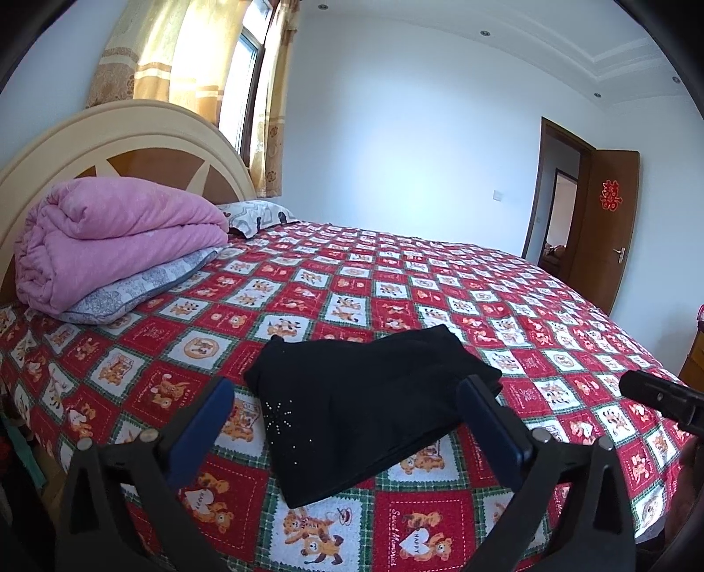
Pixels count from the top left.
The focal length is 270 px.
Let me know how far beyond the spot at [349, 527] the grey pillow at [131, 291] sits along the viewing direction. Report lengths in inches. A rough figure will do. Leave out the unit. 8
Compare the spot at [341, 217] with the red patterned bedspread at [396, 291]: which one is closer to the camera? red patterned bedspread at [396, 291]
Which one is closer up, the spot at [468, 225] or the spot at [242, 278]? spot at [242, 278]
